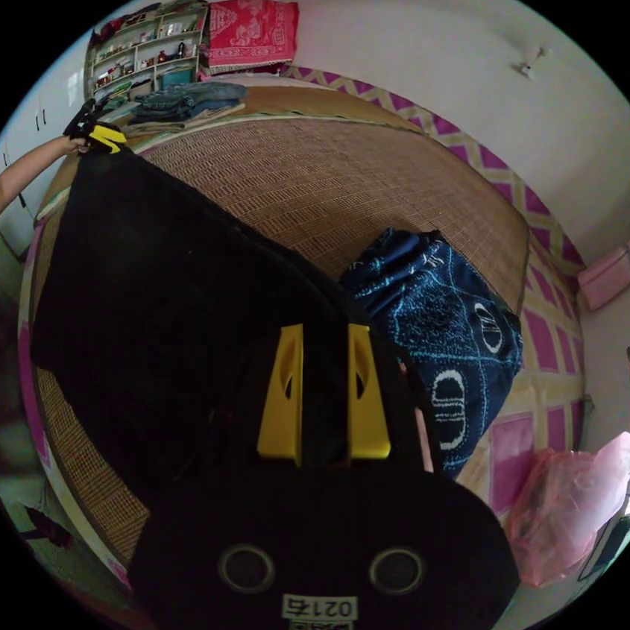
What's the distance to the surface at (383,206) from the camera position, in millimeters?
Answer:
Approximately 395 mm.
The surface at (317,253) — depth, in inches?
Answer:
12 in or so.
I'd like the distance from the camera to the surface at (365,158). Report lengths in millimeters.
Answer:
498 mm or so.
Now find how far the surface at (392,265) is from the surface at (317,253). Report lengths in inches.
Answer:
Just about 4 in.
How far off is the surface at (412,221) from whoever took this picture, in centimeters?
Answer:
Close to 40 cm.
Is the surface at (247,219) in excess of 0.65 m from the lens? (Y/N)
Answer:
N.
